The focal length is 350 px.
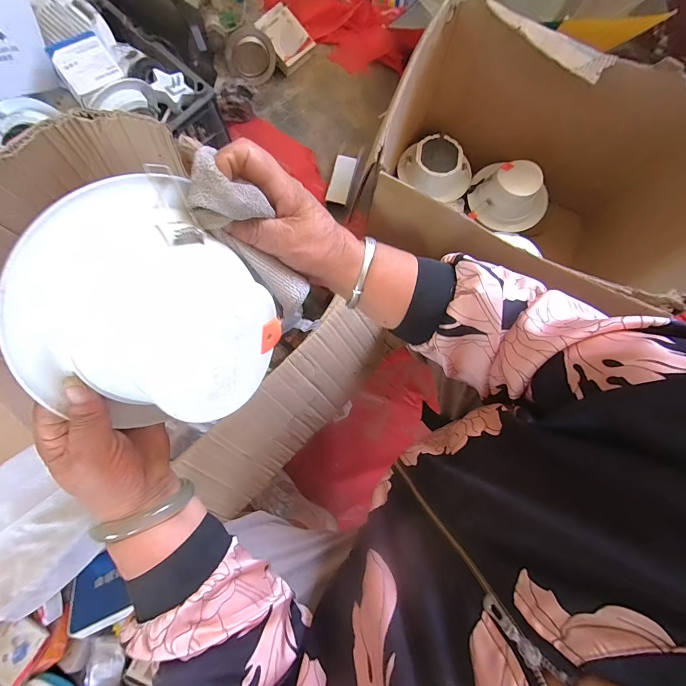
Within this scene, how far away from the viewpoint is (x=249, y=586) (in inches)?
11.47

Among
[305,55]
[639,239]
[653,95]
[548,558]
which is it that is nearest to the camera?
[548,558]

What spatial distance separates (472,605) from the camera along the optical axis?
0.20 m

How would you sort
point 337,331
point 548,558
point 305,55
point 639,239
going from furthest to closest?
point 305,55 > point 639,239 > point 337,331 > point 548,558

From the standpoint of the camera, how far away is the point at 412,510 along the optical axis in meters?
0.29

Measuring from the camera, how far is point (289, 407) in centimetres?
50.1

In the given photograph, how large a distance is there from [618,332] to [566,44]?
0.70 m

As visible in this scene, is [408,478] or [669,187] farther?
[669,187]

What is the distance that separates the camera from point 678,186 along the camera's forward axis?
0.67 meters

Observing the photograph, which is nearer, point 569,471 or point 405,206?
point 569,471

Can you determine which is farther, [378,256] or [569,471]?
[378,256]

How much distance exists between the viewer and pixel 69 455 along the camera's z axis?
9.10 inches

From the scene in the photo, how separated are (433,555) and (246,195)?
0.27 m

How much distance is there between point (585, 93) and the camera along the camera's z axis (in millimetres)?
734

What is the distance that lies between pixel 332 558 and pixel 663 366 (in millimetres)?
373

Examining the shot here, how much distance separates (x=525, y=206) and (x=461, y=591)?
0.86 metres

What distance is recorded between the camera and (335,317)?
1.611ft

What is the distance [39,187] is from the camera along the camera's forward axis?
1.501 ft

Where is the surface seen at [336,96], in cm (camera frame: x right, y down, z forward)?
(-1.8, -71.4, 101.8)

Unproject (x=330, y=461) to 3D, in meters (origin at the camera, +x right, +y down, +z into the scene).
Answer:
(-0.027, 0.267, 0.792)

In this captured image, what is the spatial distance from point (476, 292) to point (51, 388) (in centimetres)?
30.6

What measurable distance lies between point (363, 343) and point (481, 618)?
0.38 meters

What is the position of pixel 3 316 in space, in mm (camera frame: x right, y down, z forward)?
(-182, -14, 189)
